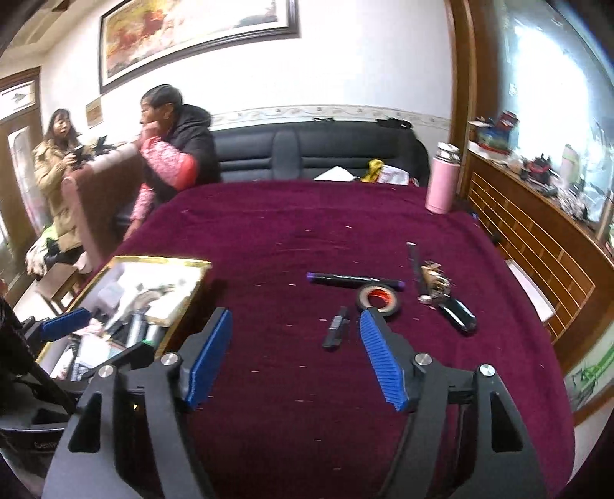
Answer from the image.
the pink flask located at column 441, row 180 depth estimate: 478mm
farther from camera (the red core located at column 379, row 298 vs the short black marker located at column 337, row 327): the red core
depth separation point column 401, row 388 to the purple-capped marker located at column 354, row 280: 280mm
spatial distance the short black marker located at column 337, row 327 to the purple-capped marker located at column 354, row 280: 91mm
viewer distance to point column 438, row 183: 486mm
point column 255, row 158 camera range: 1432mm
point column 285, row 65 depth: 1265mm
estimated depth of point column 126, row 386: 59mm
